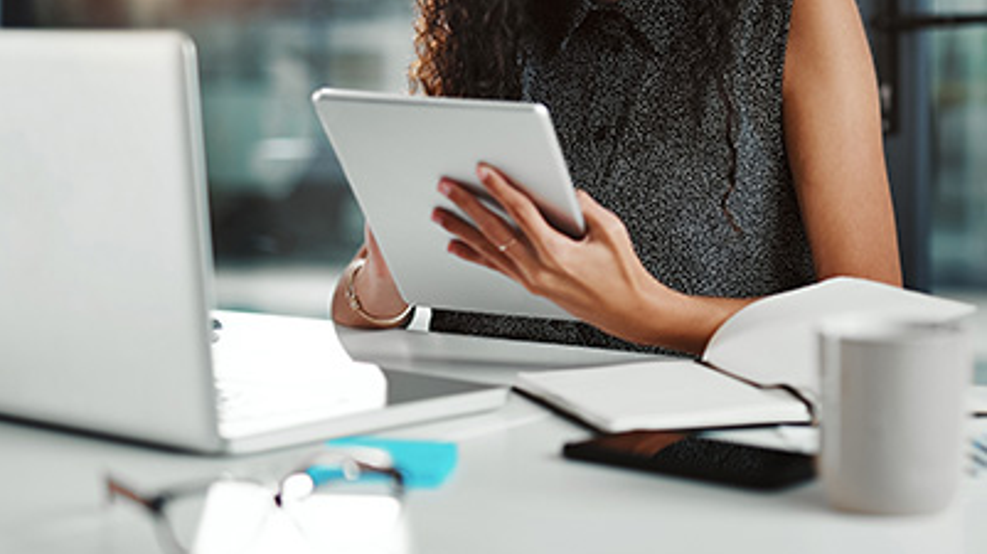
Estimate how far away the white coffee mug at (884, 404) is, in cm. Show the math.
Edge pixels: (892, 317), (892, 516)
Physical span across the line of sight ≈ 10.9 cm
Span in pixels = 516 − 317 = 199 px
Focal length ≈ 1600 px
Distance = focal length × physical span / span in pixels = 1600 × 10.9 / 199 = 87.6 cm
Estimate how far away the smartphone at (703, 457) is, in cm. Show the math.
Edge pixels: (571, 442), (809, 481)
Physical span across the line of sight ≈ 14.7 cm
Span in pixels = √((809 − 571)² + (481 − 442)²) = 241 px
Distance = focal length × physical span / span in pixels = 1600 × 14.7 / 241 = 97.6 cm
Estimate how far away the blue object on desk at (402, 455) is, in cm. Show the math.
Edge pixels: (331, 446), (459, 452)
Physical span across the line of sight ≈ 7.9 cm
Span in pixels = √((459 − 331)² + (452 − 446)²) = 128 px
Distance = focal length × physical span / span in pixels = 1600 × 7.9 / 128 = 98.8 cm
